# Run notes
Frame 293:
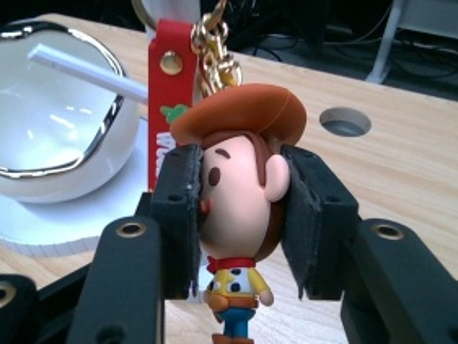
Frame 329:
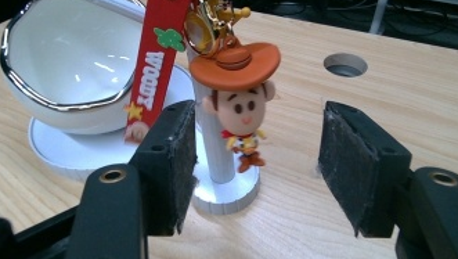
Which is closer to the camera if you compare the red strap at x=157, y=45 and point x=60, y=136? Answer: the red strap at x=157, y=45
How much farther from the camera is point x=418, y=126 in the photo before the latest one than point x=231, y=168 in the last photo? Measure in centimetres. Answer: 12.7 centimetres
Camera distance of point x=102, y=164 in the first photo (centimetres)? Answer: 24.0 centimetres
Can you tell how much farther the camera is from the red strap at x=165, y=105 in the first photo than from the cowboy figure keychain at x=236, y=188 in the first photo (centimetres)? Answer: 3.2 centimetres
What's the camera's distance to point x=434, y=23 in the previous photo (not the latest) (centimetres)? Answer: 138.6 centimetres
